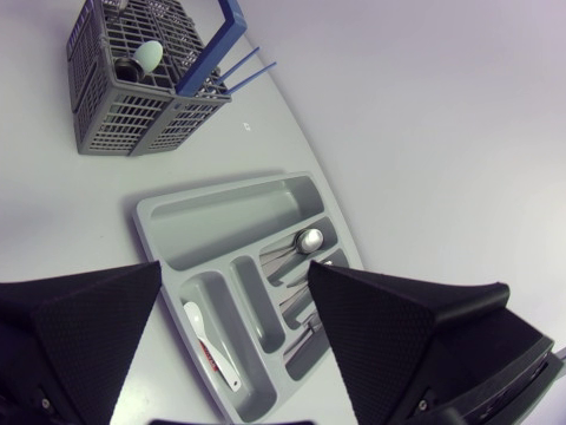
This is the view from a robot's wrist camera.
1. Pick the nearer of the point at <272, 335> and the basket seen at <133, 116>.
basket seen at <133, 116>
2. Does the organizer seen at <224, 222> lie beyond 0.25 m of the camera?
Yes.
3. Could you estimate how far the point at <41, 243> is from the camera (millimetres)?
168
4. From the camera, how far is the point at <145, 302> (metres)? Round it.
0.09
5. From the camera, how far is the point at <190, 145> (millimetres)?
372
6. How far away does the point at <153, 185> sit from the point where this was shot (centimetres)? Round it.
30
